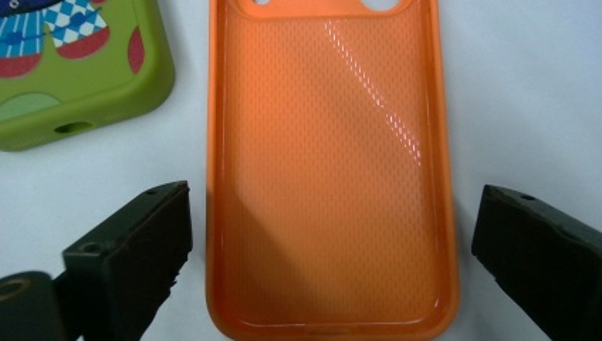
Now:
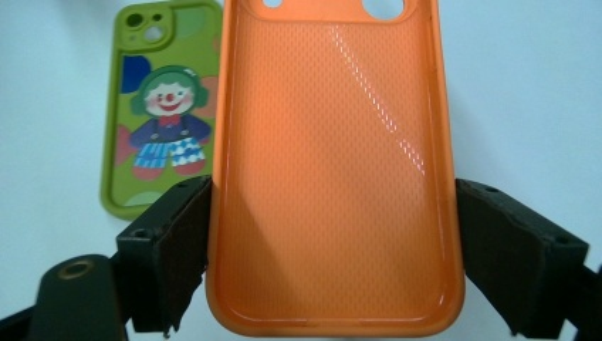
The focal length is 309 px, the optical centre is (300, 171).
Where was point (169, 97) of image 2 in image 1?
out of view
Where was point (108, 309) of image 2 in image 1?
on the gripper
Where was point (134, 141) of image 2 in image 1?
out of view
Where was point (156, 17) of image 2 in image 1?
out of view
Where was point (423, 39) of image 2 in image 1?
moved
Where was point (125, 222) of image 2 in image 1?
[10, 156]
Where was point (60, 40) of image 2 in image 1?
out of view
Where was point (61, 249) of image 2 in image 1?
out of view
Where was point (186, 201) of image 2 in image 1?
on the gripper
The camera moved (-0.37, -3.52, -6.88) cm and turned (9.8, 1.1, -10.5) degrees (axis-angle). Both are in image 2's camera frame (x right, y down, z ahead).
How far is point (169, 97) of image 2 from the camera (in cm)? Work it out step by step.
Match in image 1: out of view, so can't triangulate
Depth ≈ 19.0 cm
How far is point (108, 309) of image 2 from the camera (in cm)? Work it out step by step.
Match in image 1: it moves with the camera, so can't triangulate
Depth ≈ 4.8 cm
